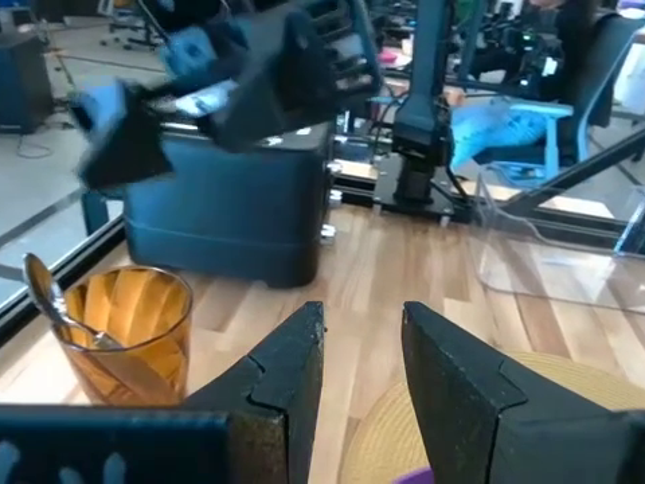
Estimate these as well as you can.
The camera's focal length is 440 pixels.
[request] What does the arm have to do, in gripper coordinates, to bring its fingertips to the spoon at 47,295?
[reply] Left 18.9 cm, then down 6.7 cm, then forward 14.9 cm.
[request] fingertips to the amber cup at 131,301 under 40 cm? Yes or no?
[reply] Yes.
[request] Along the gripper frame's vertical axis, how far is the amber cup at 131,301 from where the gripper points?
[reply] Down 10.3 cm.
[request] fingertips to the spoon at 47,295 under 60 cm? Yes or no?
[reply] Yes.
